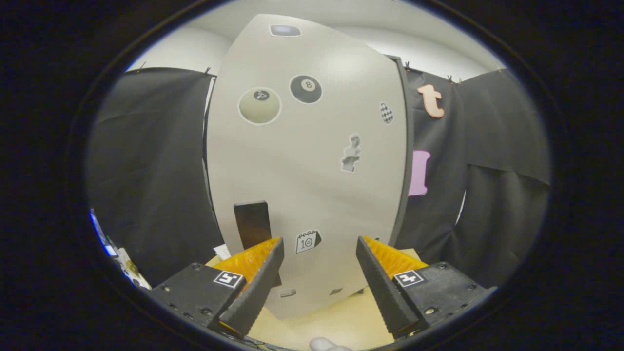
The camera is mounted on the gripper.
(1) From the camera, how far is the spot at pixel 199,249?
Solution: 0.847 m.
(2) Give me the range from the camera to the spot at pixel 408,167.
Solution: 0.322 m.
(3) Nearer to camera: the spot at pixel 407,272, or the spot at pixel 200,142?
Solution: The spot at pixel 407,272.
